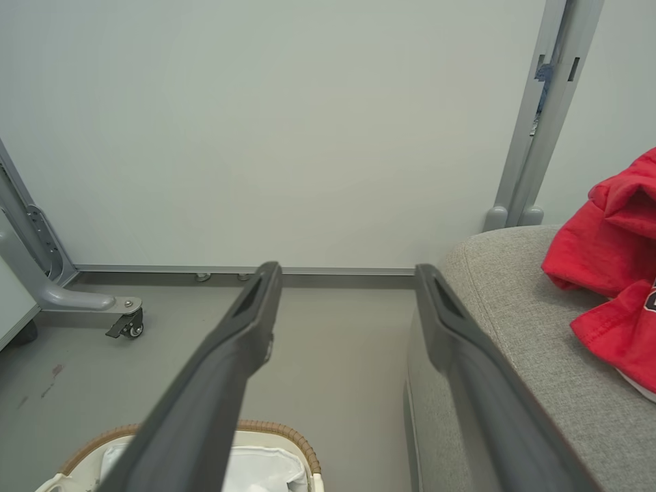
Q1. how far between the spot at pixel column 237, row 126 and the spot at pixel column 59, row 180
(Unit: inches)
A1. Approx. 15.6 in.

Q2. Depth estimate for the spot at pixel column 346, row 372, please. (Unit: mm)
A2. Approx. 620 mm.

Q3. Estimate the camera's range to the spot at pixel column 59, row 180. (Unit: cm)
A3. Approx. 66.7 cm.

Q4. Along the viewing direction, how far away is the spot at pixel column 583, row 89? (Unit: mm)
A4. Approx. 518 mm.

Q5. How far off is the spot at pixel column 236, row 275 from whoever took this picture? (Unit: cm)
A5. Approx. 86.8 cm.

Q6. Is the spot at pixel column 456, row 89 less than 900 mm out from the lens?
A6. Yes.

